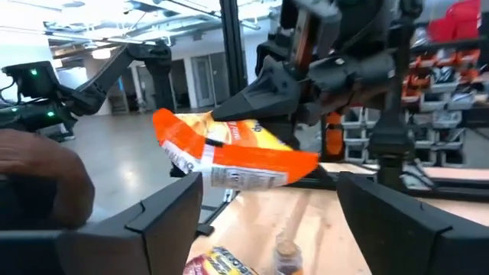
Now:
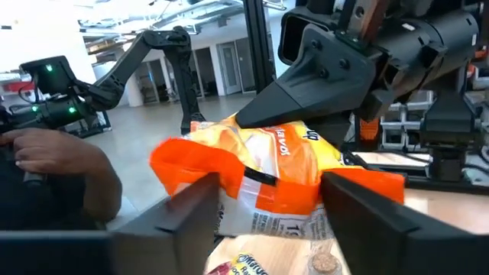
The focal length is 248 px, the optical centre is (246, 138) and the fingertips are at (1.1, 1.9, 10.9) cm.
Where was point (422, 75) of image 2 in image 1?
[348, 95]
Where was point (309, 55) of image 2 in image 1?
[265, 76]
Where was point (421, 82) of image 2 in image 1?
[349, 101]
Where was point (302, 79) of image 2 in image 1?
[259, 92]
